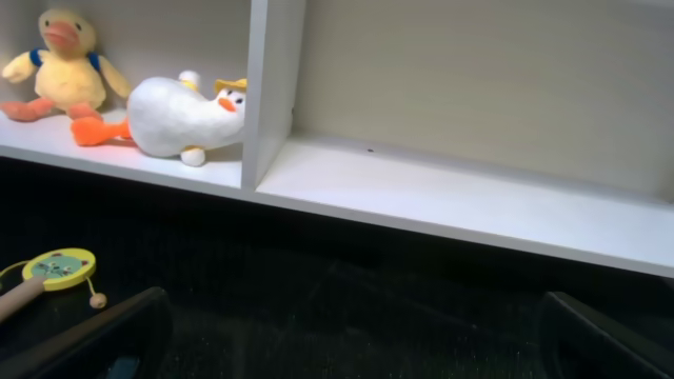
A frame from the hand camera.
To start with the leftmost of the two items in the image, which should the arm pick up, the green rattle drum or the white goose plush at column 180, row 117?
The green rattle drum.

Which half of the photo would a careless crop have to discard to lose the white goose plush at column 180, row 117, right or left?
Left.

Would a leftward sideways sweep of the gripper, in the camera's view, be the direction that could clip the green rattle drum?
Yes.

If the gripper moved sideways into the yellow duck plush at column 58, row 57, which side of the gripper, right or left, would trail behind the contact, as the camera sees it?
Right.

If the items were numbered upward starting from the bottom of the picture, which of the white goose plush at column 180, row 117 or the green rattle drum gets the smaller number?
The green rattle drum.

